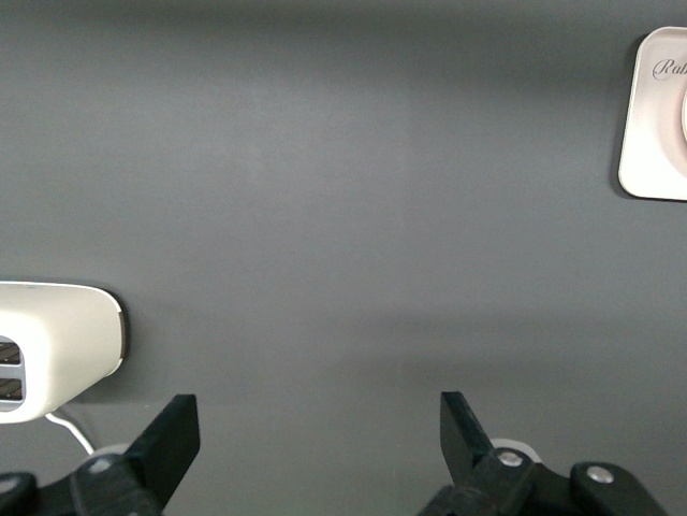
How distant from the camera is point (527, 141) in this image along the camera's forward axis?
0.574 meters

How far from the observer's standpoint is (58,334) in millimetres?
478

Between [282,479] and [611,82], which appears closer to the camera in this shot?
[611,82]

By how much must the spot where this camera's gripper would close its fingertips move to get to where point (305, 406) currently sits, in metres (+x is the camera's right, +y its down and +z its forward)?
(-0.052, 0.156, 0.464)

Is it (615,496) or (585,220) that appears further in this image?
(585,220)

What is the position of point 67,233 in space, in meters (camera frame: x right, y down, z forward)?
(-0.407, -0.042, 0.600)

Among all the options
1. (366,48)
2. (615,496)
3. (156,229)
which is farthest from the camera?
(156,229)

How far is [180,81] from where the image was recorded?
0.570m

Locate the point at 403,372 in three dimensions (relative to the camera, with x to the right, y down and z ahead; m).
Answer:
(0.084, 0.163, 0.619)

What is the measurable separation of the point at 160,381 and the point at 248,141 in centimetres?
38.1

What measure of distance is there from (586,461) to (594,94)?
541 millimetres

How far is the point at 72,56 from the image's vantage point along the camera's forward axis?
0.567 meters

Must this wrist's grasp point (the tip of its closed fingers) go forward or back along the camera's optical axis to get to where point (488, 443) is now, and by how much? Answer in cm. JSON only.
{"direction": "back", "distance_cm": 4.5}

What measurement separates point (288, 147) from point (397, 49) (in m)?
0.199

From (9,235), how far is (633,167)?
0.898 m

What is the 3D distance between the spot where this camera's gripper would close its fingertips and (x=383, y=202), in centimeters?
45.2

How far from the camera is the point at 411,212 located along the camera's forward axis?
1.931 ft

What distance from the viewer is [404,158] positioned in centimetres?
57.9

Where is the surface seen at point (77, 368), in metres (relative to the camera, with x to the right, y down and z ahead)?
(-0.330, 0.129, 0.506)

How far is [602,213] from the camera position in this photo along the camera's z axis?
0.586 metres

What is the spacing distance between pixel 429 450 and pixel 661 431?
0.352 m

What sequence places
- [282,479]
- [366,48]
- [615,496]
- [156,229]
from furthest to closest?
[282,479]
[156,229]
[366,48]
[615,496]

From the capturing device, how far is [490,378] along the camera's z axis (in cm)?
61.8

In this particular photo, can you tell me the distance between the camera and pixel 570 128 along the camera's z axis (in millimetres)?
572

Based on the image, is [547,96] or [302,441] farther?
[302,441]

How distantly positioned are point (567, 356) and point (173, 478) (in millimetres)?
619

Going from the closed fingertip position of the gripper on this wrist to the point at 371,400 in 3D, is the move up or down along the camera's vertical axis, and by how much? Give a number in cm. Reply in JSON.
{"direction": "down", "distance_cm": 14.5}
